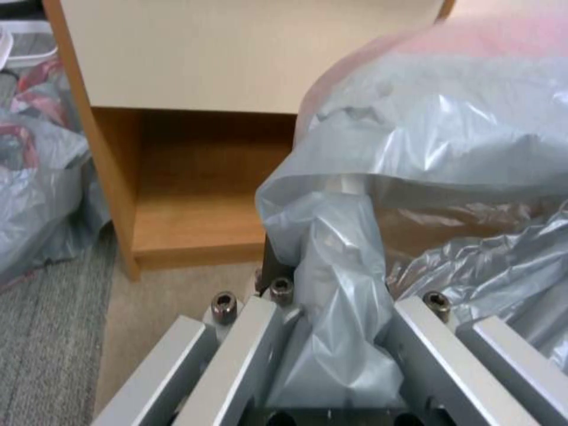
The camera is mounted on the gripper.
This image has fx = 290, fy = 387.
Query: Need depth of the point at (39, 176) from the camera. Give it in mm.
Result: 405
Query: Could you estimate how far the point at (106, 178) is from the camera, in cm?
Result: 36.3
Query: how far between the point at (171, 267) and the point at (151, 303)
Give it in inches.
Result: 2.2
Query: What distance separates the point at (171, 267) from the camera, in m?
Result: 0.524
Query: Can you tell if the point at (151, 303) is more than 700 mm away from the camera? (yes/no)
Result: No.
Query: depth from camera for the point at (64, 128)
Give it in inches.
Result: 20.0
